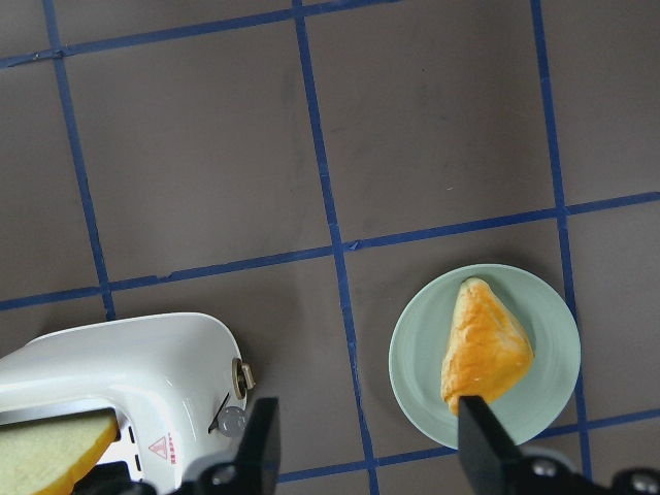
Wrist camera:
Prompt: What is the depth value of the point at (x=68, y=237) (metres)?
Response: 0.489

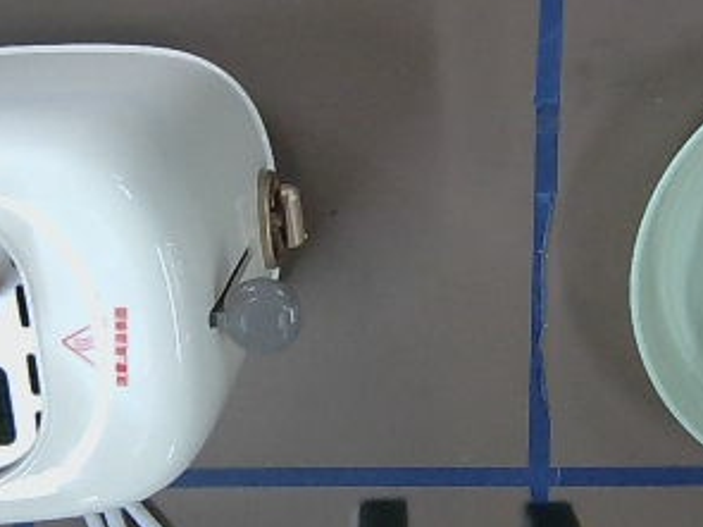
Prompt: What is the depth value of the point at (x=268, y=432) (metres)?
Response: 0.522

